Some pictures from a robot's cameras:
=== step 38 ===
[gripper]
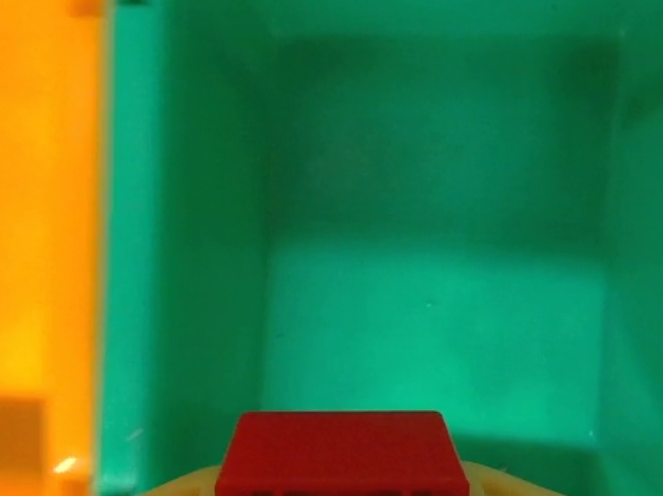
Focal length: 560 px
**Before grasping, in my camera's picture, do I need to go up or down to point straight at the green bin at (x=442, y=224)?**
Up.

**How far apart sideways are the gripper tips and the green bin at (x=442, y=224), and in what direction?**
Right: 3 cm.

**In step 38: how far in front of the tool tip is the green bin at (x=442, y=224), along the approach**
9 cm.

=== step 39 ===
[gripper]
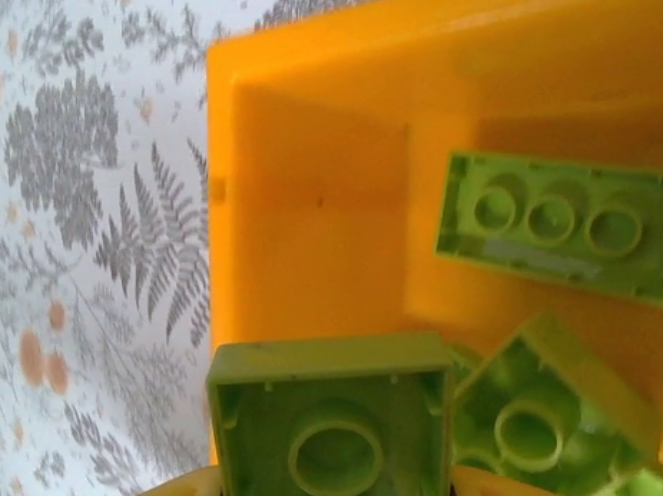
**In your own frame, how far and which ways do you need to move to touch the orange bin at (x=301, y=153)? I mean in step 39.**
Left: 1 cm, then up: 4 cm, then forward: 8 cm.

